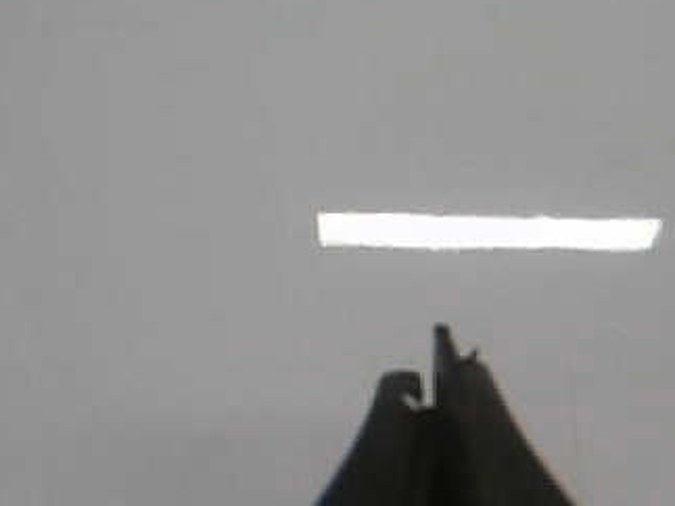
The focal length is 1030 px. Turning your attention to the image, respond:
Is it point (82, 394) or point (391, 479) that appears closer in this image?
point (391, 479)

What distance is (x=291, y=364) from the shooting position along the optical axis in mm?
372

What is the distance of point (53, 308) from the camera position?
1.242 ft

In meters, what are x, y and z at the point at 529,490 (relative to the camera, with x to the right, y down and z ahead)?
(0.016, 0.020, 0.087)

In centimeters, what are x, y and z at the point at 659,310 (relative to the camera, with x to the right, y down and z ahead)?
(11.6, 2.1, 36.5)

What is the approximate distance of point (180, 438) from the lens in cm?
37.2

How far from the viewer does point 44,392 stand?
37.7 cm

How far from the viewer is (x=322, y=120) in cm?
37.8

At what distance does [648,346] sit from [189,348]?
0.164m

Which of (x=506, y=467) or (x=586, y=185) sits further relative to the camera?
(x=586, y=185)

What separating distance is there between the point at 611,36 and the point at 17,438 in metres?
0.257

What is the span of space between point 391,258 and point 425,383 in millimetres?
49

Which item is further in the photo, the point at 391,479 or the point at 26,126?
the point at 26,126

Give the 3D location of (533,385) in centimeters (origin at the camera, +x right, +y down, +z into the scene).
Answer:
(7.0, 4.7, 36.6)

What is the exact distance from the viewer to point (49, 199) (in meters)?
0.382

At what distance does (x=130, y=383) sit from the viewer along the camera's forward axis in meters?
0.375

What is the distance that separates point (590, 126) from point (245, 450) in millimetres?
170

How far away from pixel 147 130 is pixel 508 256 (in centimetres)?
14.0

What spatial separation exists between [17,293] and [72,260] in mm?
22

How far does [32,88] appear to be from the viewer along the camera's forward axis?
0.385 meters

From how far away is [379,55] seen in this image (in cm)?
37.9
